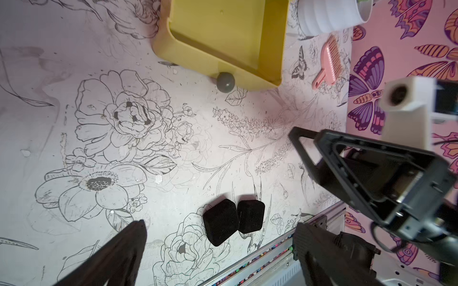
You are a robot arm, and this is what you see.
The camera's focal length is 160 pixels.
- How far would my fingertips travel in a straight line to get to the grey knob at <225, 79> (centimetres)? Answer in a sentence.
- The gap between the jaw tips and the grey knob at <225, 79> is about 18.3 cm.
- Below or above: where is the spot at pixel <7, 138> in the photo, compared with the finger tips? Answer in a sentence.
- In the photo, the spot at pixel <7, 138> is above the finger tips.
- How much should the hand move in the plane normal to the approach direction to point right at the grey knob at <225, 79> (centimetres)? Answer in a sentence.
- The in-plane displacement from the gripper axis to the grey knob at <225, 79> amounts to 0.5 cm to the right and 5.7 cm up.
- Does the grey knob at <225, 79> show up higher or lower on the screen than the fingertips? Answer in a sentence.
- In the 2D image, the grey knob at <225, 79> appears higher than the fingertips.
